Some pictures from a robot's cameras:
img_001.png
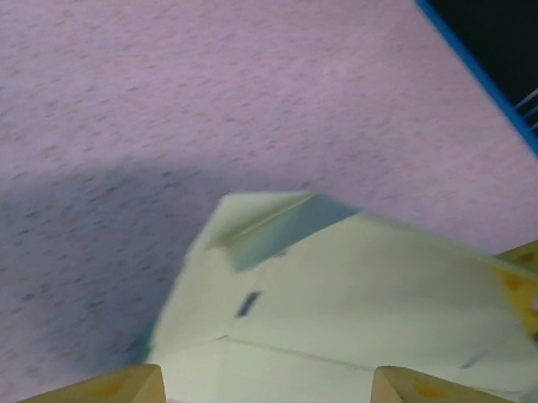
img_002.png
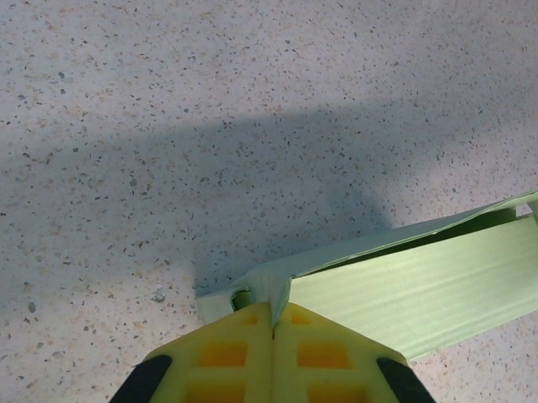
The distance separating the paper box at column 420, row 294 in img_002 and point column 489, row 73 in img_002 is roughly 33.1 centimeters.
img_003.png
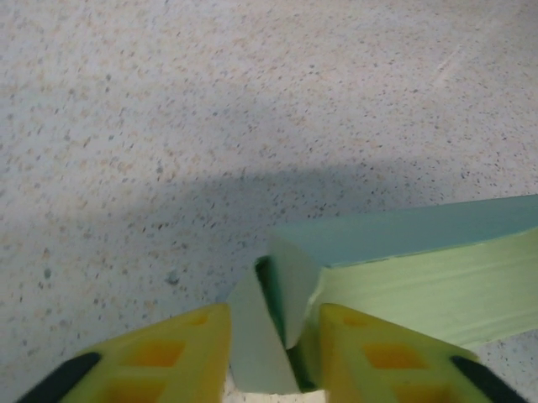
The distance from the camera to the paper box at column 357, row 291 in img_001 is 23.0 centimeters.
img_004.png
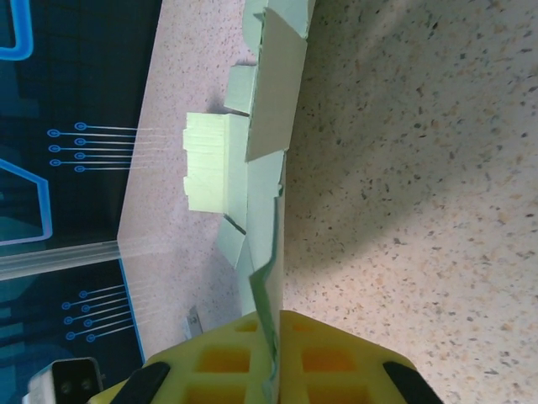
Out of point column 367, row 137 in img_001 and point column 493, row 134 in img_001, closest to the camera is point column 367, row 137 in img_001.
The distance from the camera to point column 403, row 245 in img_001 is 20.8 centimeters.
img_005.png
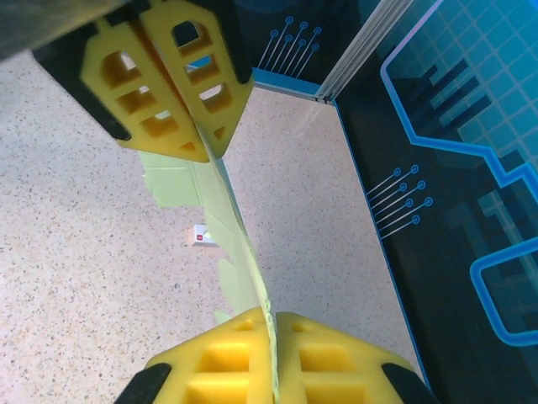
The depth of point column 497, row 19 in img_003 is 43.5 centimeters.
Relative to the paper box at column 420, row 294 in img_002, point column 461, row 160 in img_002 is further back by 17.1 centimeters.
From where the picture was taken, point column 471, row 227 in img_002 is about 15.4 centimeters away.
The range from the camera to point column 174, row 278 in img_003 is 18.7 centimeters.
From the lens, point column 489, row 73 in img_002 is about 34.6 centimeters away.
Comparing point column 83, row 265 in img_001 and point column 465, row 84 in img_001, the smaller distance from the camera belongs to point column 83, row 265 in img_001.
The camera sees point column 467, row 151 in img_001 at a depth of 50.5 centimeters.
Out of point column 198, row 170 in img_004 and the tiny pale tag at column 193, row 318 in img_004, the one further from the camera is the tiny pale tag at column 193, row 318 in img_004.
